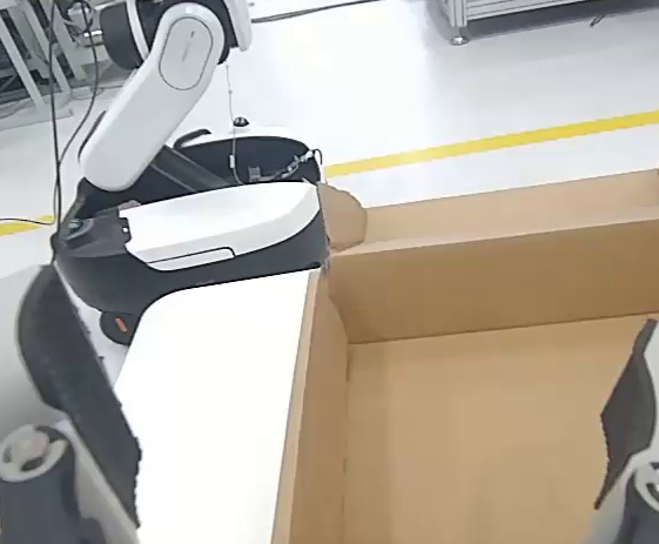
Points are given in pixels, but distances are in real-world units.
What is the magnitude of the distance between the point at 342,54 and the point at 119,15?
2031mm

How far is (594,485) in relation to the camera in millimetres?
275

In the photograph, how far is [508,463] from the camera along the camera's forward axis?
0.295 meters

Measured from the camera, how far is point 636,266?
348mm

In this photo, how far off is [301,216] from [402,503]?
43.56 inches

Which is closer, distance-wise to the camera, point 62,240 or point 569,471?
point 569,471

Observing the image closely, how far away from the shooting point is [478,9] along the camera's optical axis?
292.5 centimetres

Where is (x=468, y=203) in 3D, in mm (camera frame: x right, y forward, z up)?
(146, 588, 71)

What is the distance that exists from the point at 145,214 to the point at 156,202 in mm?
48

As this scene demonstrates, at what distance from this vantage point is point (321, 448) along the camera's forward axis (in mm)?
278

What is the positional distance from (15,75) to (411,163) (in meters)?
3.063

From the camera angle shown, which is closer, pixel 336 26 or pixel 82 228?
pixel 82 228

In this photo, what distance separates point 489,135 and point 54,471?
7.418ft

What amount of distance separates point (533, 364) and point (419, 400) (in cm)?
7.5

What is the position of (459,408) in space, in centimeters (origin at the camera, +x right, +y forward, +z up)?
(7.8, 33.0, -8.1)

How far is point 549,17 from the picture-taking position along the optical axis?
9.749ft

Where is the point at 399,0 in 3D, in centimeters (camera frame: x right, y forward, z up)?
(45.8, 366.8, 176.0)

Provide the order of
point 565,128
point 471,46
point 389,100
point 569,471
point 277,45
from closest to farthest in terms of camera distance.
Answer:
point 569,471 → point 565,128 → point 389,100 → point 471,46 → point 277,45

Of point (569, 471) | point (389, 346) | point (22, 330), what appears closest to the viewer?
point (22, 330)

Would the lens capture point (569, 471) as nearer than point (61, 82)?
Yes

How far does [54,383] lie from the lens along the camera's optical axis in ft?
0.307

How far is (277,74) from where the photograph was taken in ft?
10.003

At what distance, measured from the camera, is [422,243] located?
365mm
